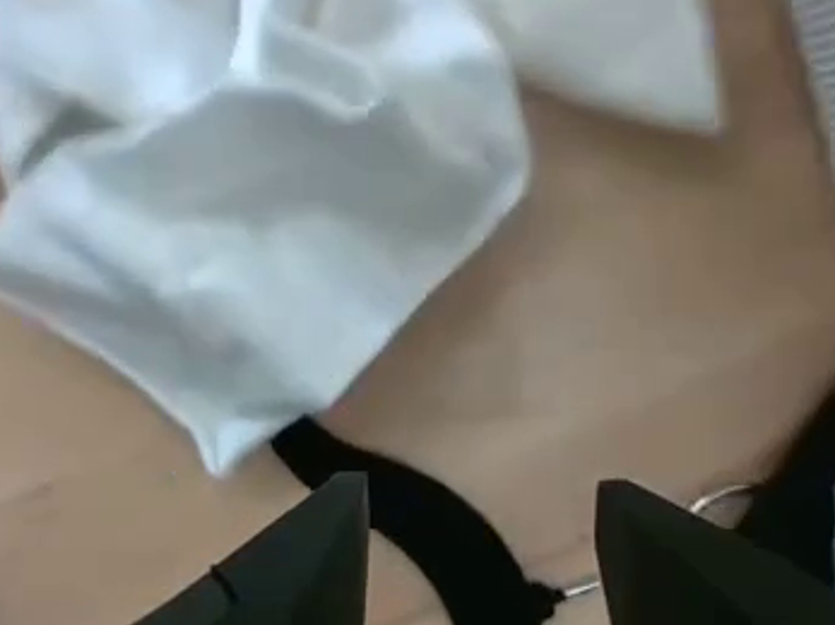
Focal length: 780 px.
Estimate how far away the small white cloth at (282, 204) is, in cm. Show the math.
Physical size ≈ 11.7 cm
Endpoints: (3, 204), (513, 204)
Size in pixels = 513 − 3 = 510 px
Depth = focal length × physical size / size in pixels = 780 × 11.7 / 510 = 17.9 cm
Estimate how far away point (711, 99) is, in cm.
19.3
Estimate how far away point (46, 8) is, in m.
0.17
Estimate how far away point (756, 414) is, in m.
0.23
